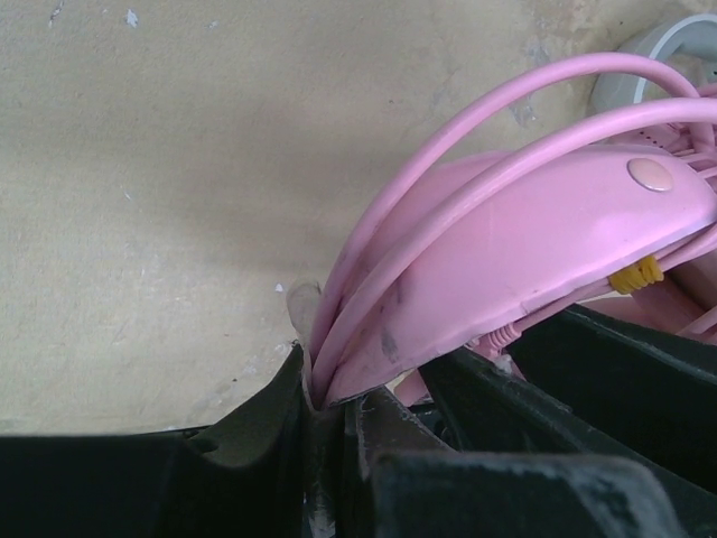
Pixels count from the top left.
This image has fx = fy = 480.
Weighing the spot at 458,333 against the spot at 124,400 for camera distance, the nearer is the spot at 458,333.
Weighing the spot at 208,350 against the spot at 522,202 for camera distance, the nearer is the spot at 522,202.
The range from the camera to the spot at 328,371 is 105 mm.
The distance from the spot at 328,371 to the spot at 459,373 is 28 mm.
